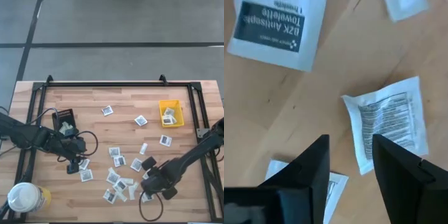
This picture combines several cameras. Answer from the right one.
(1) Looking down the gripper's axis, how far ahead of the tips is the white printed packet at 388,123?
Solution: about 27 mm
(2) Find the left/right offset of the white printed packet at 388,123 relative to the tips of the gripper.
Solution: right by 24 mm
